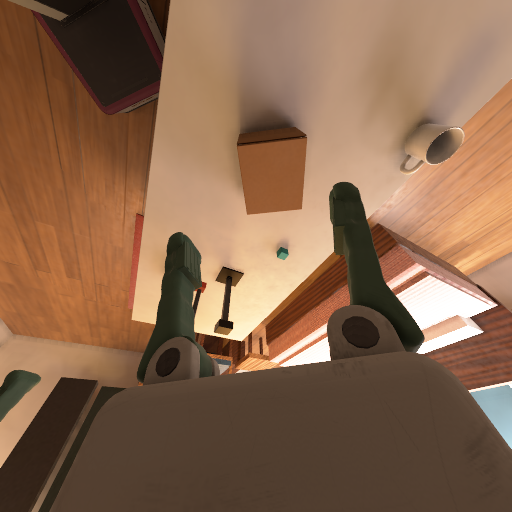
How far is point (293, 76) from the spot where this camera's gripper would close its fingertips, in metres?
0.408

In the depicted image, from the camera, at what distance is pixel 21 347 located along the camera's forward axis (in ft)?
8.810

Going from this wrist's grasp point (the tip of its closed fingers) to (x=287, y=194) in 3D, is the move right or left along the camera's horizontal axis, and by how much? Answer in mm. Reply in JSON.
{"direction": "right", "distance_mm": 68}

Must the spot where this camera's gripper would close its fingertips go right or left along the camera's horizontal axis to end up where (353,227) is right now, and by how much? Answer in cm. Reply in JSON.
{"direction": "right", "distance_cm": 4.6}

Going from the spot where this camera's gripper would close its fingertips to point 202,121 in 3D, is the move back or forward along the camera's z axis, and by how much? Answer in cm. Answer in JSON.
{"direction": "forward", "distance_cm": 26.9}

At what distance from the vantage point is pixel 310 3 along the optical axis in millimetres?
302

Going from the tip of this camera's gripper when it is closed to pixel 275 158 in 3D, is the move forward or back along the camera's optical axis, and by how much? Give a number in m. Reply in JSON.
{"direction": "forward", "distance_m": 0.217}

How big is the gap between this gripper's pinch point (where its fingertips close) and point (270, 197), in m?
0.291

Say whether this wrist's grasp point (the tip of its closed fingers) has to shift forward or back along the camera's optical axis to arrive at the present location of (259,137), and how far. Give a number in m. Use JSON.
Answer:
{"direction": "forward", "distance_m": 0.224}

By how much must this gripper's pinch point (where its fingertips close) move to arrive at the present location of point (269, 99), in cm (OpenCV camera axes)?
(2.7, -30.6, 24.7)

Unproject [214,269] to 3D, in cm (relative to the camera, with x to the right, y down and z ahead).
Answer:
(-16.3, 5.3, 71.4)

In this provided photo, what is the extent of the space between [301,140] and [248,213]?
0.178 meters

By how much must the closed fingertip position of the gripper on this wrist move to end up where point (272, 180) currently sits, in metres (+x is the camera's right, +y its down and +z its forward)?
(0.033, -0.135, 0.244)

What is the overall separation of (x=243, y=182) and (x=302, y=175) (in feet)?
0.402

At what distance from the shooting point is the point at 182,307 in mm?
91

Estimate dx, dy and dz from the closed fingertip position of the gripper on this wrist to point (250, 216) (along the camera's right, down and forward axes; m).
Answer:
(-0.018, -0.100, 0.429)

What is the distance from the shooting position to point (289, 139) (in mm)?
331

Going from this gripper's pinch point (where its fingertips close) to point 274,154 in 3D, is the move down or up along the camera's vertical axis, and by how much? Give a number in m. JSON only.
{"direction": "up", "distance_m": 0.171}

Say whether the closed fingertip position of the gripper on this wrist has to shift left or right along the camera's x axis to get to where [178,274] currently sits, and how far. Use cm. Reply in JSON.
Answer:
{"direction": "left", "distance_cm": 4.6}

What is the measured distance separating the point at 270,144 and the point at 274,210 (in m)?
0.134
